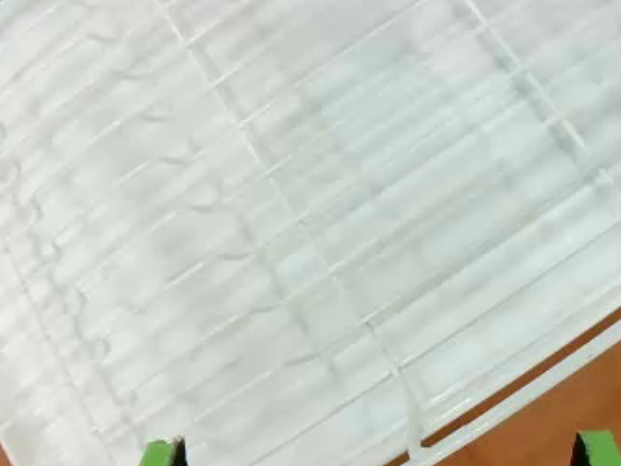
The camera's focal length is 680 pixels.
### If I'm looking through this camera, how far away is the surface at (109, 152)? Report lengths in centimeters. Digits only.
33.1

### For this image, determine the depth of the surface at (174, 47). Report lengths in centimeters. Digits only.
33.2

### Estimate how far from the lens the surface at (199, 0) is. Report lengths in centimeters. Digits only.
33.3

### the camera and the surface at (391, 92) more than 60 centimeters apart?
No.

